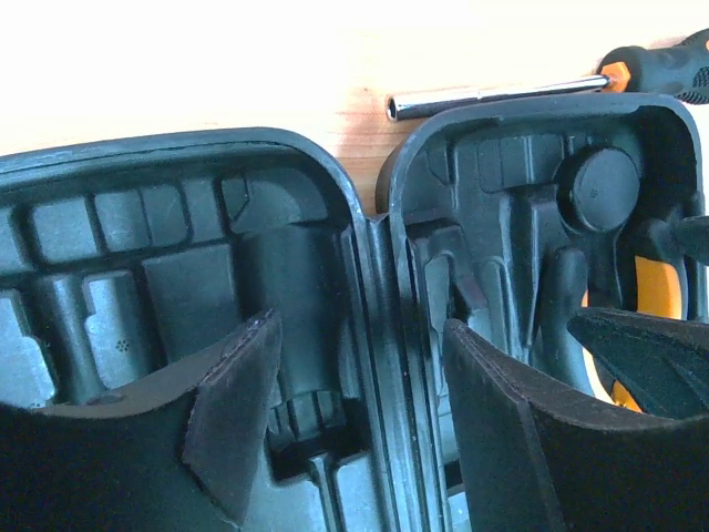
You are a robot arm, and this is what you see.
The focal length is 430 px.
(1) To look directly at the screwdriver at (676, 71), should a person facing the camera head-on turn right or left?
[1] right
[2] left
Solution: [2]
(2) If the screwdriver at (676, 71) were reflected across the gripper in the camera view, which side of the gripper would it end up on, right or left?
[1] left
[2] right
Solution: [1]
